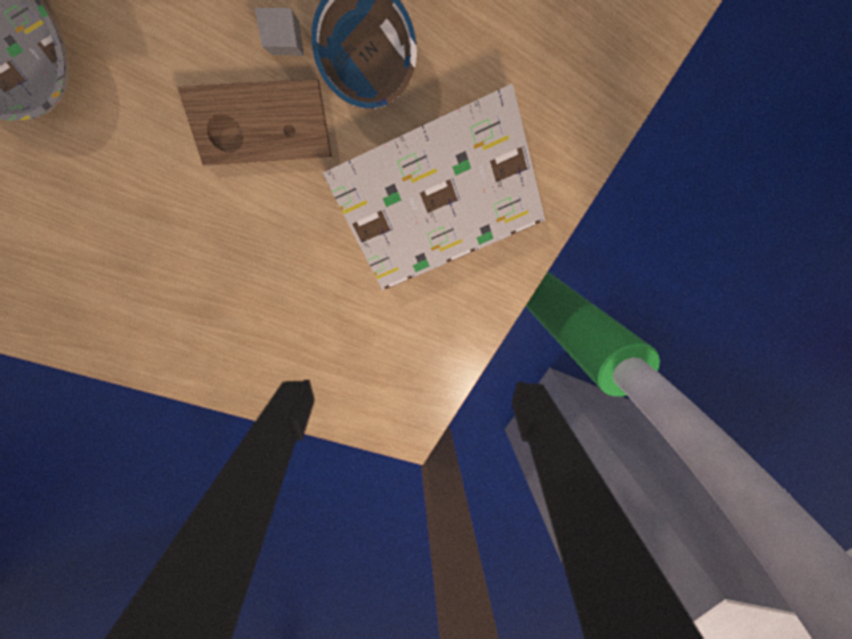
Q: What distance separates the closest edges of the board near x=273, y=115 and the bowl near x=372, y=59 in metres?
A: 0.011 metres
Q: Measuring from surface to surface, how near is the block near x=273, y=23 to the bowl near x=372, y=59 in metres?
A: 0.012 metres
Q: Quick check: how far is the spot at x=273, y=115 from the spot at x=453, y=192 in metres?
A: 0.181 metres
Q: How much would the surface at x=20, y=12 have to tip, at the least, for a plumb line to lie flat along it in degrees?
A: 90°
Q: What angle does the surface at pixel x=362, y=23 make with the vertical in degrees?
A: 90°
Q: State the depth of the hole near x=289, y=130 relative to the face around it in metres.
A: 0.005 metres
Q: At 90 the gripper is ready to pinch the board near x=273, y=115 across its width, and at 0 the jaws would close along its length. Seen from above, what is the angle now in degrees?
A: 5°
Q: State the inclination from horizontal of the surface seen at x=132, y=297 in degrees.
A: 0°
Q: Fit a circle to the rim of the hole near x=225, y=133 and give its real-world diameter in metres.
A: 0.032 metres
